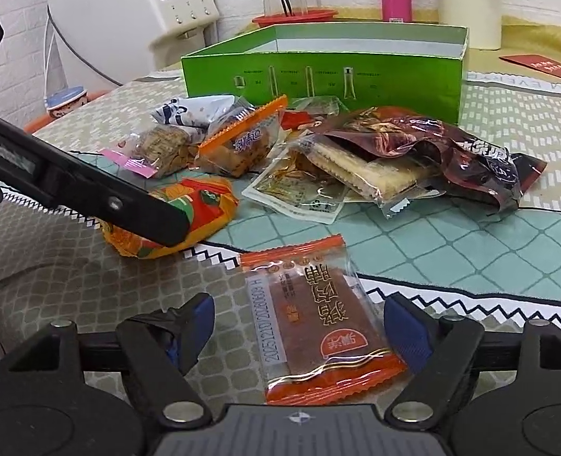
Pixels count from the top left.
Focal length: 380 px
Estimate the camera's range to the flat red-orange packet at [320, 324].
15.7 centimeters

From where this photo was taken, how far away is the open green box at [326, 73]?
31.1 centimeters

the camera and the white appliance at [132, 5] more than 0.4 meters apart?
Yes

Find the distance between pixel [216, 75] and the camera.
35.9 centimeters

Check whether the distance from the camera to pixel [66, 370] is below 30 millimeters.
No

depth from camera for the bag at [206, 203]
20.3 centimeters

